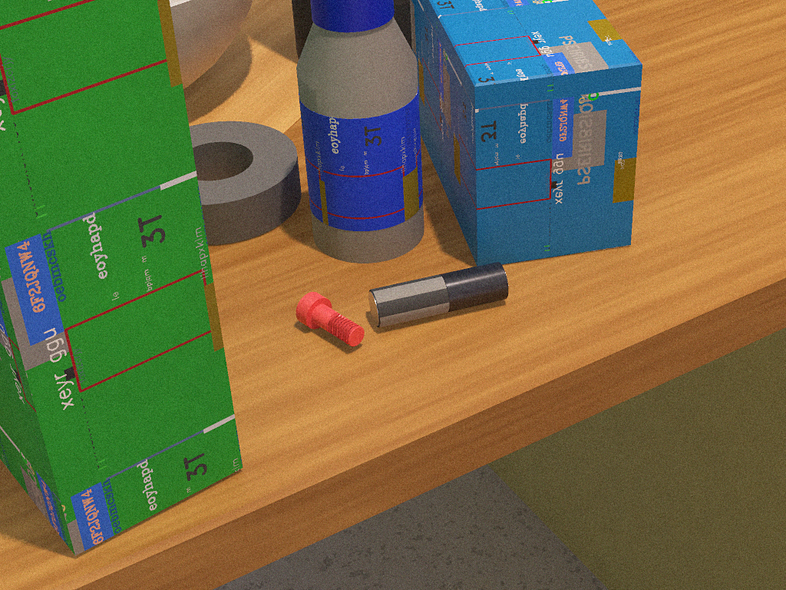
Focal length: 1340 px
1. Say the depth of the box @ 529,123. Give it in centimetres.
48.3
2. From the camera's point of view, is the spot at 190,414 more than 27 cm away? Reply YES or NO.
YES
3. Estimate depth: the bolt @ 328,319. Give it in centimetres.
48.0
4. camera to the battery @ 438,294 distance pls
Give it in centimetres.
48.5
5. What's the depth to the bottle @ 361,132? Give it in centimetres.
48.9
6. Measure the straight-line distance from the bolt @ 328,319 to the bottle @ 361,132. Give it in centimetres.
7.0
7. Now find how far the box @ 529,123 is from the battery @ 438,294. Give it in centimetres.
7.0
